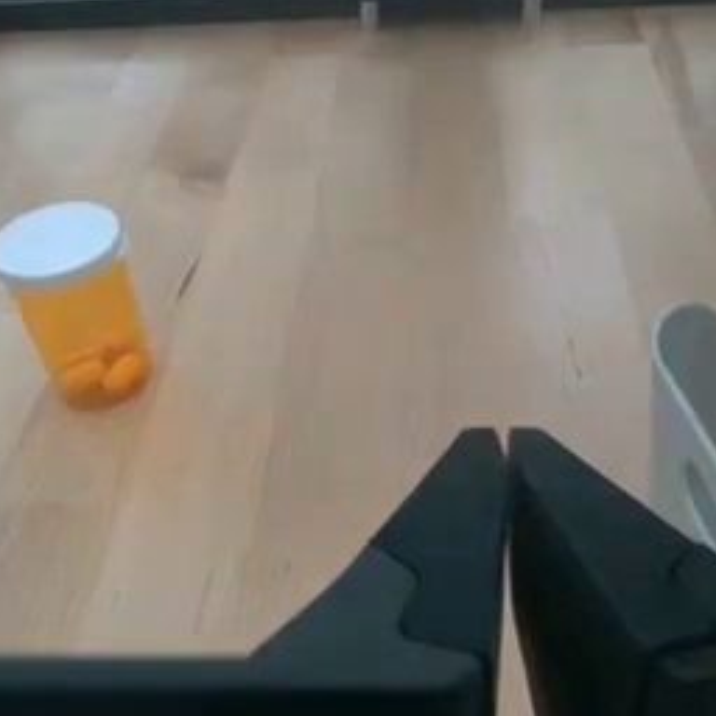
gripper aperture needed for the pill bottle near 62,244? Give it in cm. A rough figure will do.
The pill bottle near 62,244: about 4 centimetres.
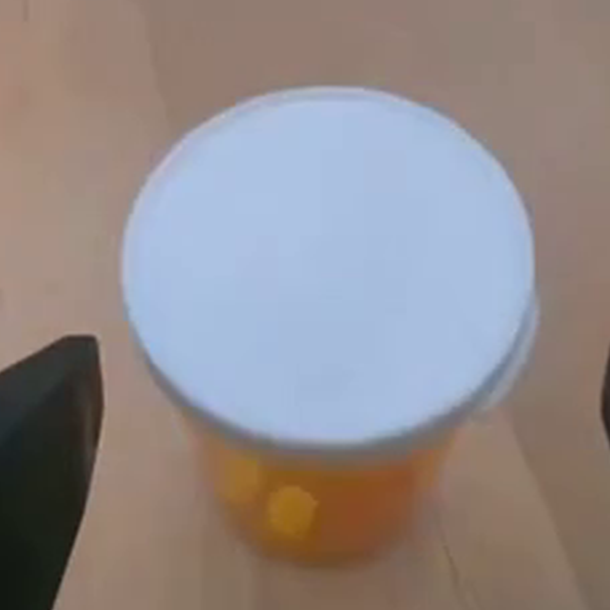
gripper aperture needed for the white cap near 327,236? Give it in cm. A rough figure will do.
The white cap near 327,236: about 4 centimetres.
